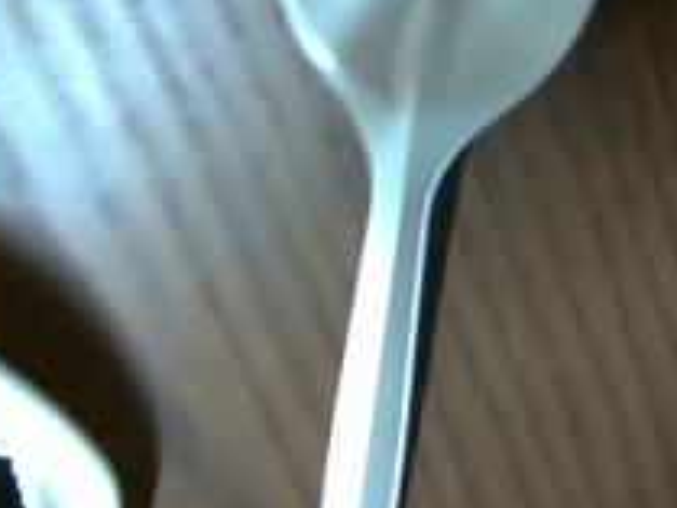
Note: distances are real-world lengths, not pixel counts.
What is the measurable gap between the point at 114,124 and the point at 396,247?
0.136ft

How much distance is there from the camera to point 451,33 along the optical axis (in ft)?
0.405

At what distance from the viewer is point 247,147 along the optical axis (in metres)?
0.142

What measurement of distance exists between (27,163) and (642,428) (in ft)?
0.316

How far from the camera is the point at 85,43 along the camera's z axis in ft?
0.453

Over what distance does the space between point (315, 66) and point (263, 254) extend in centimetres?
3.0

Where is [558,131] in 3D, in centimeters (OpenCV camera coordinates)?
(2.9, -1.6, 13.3)

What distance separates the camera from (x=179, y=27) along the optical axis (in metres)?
0.135

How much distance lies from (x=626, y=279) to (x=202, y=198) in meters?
0.059

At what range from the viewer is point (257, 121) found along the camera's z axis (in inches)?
5.50

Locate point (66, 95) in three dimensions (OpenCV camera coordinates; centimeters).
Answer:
(-3.6, -2.2, 14.3)

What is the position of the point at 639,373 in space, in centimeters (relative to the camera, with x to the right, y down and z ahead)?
(4.4, 1.7, 15.1)

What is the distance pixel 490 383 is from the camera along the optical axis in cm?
15.6

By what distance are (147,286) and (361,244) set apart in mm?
33

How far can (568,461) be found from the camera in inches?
6.36

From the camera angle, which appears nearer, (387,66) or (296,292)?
(387,66)

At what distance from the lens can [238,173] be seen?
0.144 meters

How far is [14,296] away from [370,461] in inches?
2.33

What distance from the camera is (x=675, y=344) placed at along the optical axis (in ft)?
0.484
